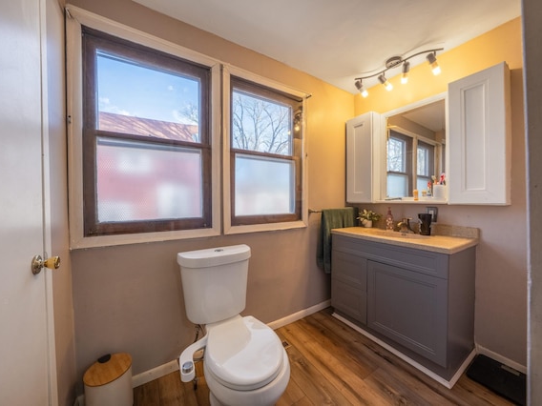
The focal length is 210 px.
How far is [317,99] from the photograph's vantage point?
216 cm

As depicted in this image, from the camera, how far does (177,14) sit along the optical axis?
1465 millimetres

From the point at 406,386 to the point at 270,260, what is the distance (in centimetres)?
121

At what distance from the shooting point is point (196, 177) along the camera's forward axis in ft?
5.27

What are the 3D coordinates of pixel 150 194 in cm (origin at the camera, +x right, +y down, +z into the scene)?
(-80, -5, 145)

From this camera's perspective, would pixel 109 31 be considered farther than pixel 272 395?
Yes

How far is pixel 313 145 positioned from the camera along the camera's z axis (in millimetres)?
2132

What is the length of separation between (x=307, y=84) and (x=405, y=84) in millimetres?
921

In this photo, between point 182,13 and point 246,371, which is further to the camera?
point 182,13

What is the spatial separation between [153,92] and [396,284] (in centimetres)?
221

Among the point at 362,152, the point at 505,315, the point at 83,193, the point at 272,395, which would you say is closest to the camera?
the point at 272,395

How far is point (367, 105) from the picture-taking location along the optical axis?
234 cm

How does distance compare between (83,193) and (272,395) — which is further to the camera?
(83,193)

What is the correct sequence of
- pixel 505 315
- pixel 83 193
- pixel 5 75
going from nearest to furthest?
pixel 5 75 < pixel 83 193 < pixel 505 315

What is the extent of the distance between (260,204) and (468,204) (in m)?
1.60

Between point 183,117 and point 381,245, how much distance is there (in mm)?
1782

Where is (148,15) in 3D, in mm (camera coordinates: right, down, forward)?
(-790, -1212, 1412)

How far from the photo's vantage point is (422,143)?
191 cm

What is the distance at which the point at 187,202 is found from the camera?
1576 millimetres

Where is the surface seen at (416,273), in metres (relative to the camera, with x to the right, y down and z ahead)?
(1.02, 0.49, 1.46)

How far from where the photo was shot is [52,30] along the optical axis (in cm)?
101

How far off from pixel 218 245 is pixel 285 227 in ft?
2.06

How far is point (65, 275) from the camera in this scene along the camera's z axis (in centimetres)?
111
